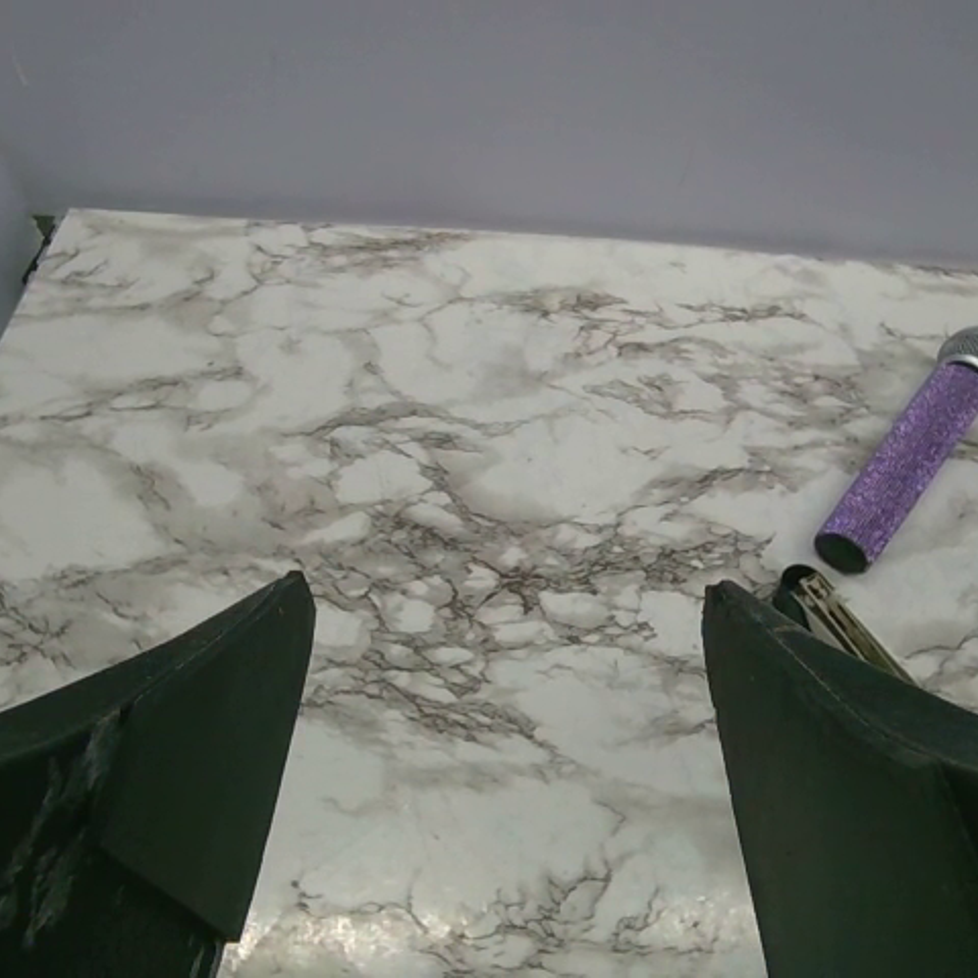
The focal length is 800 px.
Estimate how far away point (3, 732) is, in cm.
7.9
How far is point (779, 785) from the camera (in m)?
0.102
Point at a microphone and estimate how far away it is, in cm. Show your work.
Location: (974, 361)
Opposite edges: (890, 431), (940, 466)
Span in the image = sqrt((940 - 890)^2 + (466 - 431)^2) = 61 px
Actual span: about 3.8 cm
Distance = focal length * actual span / span in the image = 800 * 3.8 / 61 = 49.8 cm
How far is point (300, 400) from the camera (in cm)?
53.0
